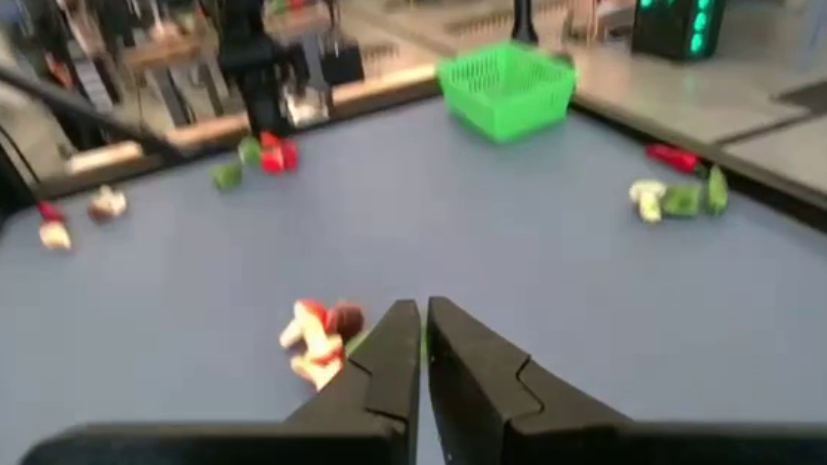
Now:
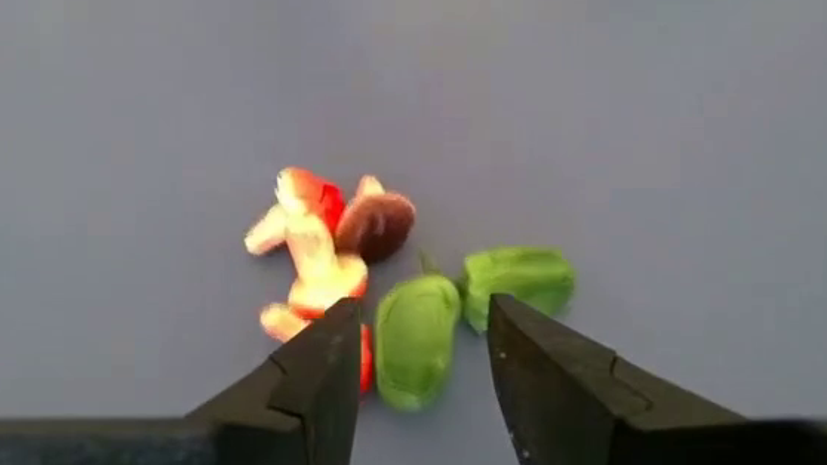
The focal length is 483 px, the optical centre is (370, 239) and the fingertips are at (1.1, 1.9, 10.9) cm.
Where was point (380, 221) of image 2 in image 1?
[346, 317]
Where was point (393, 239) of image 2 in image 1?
[354, 327]
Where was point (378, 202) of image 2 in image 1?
[345, 308]
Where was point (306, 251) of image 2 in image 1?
[311, 334]
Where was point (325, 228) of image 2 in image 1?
[320, 323]
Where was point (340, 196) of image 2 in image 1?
[326, 309]
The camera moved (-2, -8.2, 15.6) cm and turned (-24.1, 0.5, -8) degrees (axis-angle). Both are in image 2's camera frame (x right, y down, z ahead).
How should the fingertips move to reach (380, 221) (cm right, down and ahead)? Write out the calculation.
Match in image 1: (346, 317)
Lens distortion: small
With the camera's turn undone = (346, 317) rotated by (24.1, -0.5, 8) degrees = (345, 106)
Disparity in y = 106 - 221 = -115 px
Pixels from centre = 106 - 239 = -133 px
Depth = (focal length * move down - pixels from centre * move ahead) / disparity = (483 * (-8.2) - (-133) * 15.6) / (-115) = (-3960.6 - (-2074.8)) / (-115) = -1885.8 / (-115) = 16.4 cm
Right of the camera = (x - centre x) * depth / focal length = (380 - 370) * 16.4 / 483 = 0.3 cm
Down from the camera = (y - centre y) * depth / focal length = (221 - 239) * 16.4 / 483 = -0.6 cm
Offset = (right, down, depth) - fingertips = (0.3, -0.6, 16.4) - (1.1, 1.9, 10.9) = (-0.8, -2.5, 5.5) cm
Between the fingers? no
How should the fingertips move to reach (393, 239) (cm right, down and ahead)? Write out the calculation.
Match in image 1: (354, 327)
Lens distortion: small
With the camera's turn undone = (354, 327) rotated by (24.1, -0.5, 8) degrees = (352, 118)
Disparity in y = 118 - 239 = -121 px
Pixels from centre = 118 - 239 = -121 px
Depth = (focal length * move down - pixels from centre * move ahead) / disparity = (483 * (-8.2) - (-121) * 15.6) / (-121) = (-3960.6 - (-1887.6)) / (-121) = -2073 / (-121) = 17.1 cm
Right of the camera = (x - centre x) * depth / focal length = (393 - 370) * 17.1 / 483 = 0.8 cm
Down from the camera = (y - centre y) * depth / focal length = (239 - 239) * 17.1 / 483 = 0.0 cm
Offset = (right, down, depth) - fingertips = (0.8, 0.0, 17.1) - (1.1, 1.9, 10.9) = (-0.3, -1.9, 6.2) cm
Between the fingers? no
